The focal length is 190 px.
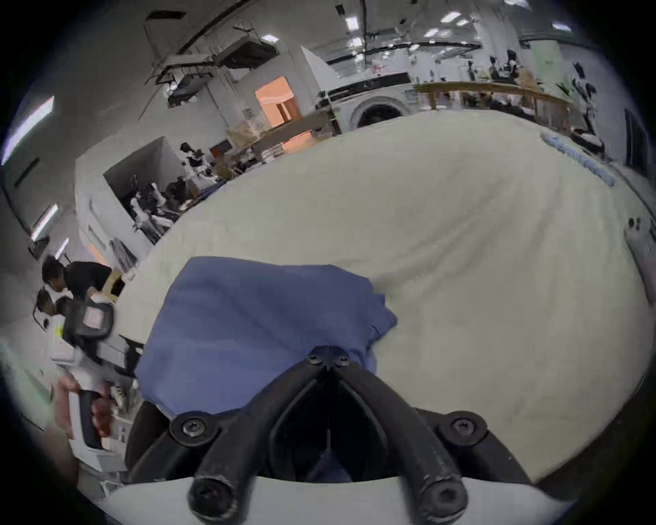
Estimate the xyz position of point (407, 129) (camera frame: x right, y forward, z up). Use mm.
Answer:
(255, 498, 432)

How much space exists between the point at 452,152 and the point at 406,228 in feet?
0.818

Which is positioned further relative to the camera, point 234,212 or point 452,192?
point 234,212

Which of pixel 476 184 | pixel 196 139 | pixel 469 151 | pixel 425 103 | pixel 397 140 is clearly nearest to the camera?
pixel 476 184

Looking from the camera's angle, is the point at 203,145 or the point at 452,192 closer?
the point at 452,192

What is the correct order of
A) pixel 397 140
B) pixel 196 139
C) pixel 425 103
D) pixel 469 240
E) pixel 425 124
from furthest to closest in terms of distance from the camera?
pixel 196 139 > pixel 425 103 > pixel 425 124 > pixel 397 140 > pixel 469 240

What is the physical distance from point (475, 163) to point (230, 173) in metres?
5.012

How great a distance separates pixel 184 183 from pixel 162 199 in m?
1.444

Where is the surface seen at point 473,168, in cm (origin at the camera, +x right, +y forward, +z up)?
(22.2, 21.9, 14.4)

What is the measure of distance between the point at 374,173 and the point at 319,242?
18.2 cm

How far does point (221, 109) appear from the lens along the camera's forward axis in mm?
4089

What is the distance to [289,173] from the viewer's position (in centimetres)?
54.1

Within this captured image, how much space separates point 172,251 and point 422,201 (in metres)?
0.698

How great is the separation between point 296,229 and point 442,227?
0.609 feet

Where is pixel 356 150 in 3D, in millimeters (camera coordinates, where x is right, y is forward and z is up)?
(78, 469, 306)

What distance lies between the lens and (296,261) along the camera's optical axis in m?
0.215

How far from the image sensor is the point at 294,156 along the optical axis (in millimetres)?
753

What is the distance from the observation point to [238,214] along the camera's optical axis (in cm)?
43.9

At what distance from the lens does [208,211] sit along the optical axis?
0.658m

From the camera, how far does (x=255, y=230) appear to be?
32.5 cm

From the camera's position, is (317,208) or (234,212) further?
(234,212)

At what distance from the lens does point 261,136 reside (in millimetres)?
1325

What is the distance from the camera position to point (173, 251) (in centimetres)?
51.6
